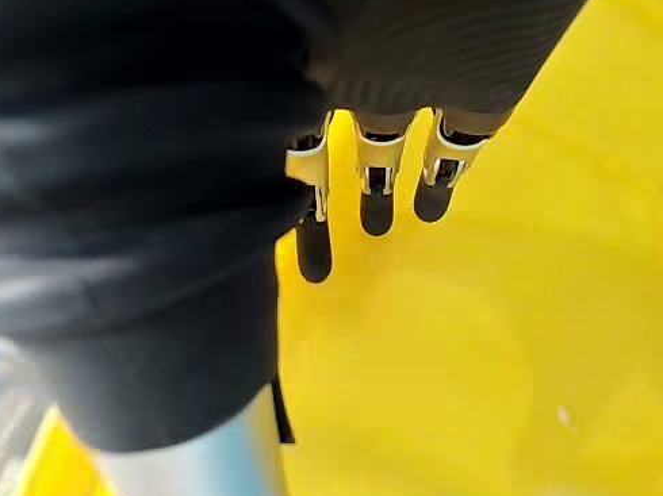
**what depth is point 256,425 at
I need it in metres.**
0.067 metres

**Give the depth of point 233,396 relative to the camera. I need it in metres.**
0.062 metres

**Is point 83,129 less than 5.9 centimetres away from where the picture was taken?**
yes

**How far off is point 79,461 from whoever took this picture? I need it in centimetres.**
14.7 centimetres

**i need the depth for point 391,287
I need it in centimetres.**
19.4 centimetres

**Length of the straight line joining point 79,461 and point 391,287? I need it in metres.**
0.139 metres

